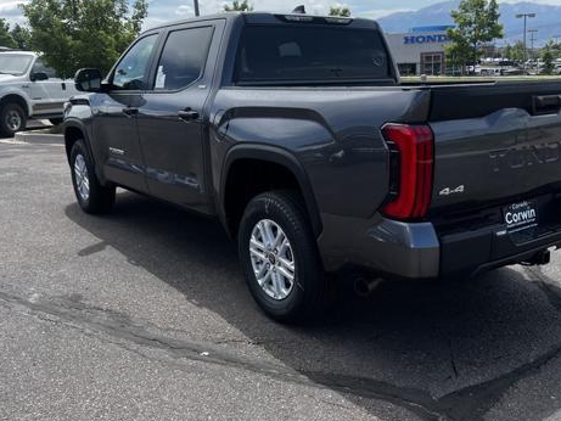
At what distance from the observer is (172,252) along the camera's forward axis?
18.2 feet

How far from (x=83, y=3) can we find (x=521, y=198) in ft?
47.7

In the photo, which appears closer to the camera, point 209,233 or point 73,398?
point 73,398

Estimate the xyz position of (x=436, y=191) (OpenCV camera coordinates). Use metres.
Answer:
(0.73, -0.09, 2.91)

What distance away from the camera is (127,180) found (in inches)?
228

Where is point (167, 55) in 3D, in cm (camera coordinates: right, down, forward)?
(-91, -125, 513)

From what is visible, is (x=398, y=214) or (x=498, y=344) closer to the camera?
(x=398, y=214)

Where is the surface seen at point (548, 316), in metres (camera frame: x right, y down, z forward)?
(1.71, 0.68, 3.93)

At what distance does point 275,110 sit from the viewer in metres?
3.64

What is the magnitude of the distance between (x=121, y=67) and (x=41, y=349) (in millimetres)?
3078

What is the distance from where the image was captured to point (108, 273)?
5.08m

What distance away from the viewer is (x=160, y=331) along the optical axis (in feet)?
13.0

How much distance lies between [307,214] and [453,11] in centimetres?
5756

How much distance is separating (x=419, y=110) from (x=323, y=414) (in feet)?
4.87

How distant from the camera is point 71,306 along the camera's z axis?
4414mm

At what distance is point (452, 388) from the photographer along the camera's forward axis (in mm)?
3130

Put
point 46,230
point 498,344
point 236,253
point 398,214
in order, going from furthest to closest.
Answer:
point 46,230 > point 236,253 > point 498,344 > point 398,214

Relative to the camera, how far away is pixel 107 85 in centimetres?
592

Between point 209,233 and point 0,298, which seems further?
point 209,233

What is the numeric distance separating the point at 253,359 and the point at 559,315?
199cm

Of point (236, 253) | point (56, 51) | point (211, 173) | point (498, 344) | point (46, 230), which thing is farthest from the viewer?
point (56, 51)

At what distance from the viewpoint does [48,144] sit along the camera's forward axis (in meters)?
14.0

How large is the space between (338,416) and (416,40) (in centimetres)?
8086
